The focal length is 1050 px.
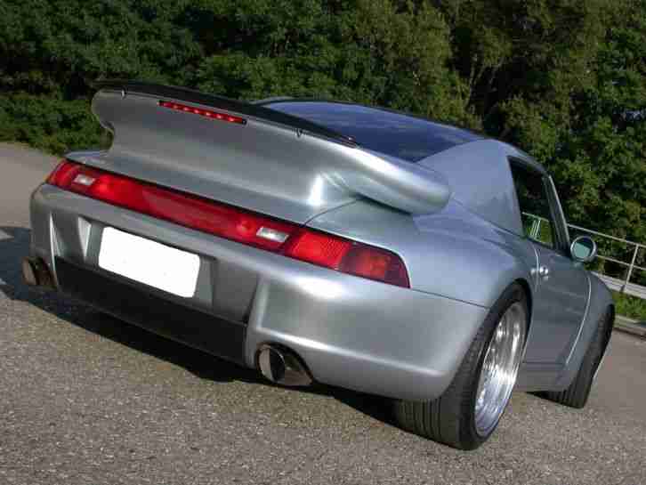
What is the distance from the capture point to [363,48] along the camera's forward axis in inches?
1161

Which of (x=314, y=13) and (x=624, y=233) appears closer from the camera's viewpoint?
(x=314, y=13)

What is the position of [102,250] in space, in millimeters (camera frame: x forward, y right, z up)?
(4133, -869, -32)

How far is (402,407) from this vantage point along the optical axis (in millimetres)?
4266

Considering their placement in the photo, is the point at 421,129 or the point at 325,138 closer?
the point at 325,138

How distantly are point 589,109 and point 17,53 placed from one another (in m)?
25.7

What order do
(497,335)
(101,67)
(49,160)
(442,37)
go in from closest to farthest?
(497,335) < (49,160) < (101,67) < (442,37)

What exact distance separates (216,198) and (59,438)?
1.03 m

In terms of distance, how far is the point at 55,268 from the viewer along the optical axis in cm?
431

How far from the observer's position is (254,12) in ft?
95.7

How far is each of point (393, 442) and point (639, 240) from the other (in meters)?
36.5

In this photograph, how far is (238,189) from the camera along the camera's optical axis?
393 cm

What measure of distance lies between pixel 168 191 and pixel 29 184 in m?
10.1

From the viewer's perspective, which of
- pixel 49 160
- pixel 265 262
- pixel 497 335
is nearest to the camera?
pixel 265 262

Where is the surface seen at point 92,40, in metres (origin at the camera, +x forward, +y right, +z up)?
(27.47, -6.05, 5.30)

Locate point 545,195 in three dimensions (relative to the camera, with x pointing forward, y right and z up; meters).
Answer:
(5.47, 1.16, 0.25)

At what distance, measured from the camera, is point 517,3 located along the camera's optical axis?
139ft

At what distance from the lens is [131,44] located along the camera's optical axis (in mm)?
27781

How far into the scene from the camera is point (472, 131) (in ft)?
16.9

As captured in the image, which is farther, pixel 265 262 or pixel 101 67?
pixel 101 67

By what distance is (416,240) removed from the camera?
3.85 m

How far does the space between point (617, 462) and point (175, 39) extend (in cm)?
2619

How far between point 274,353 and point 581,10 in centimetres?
3991
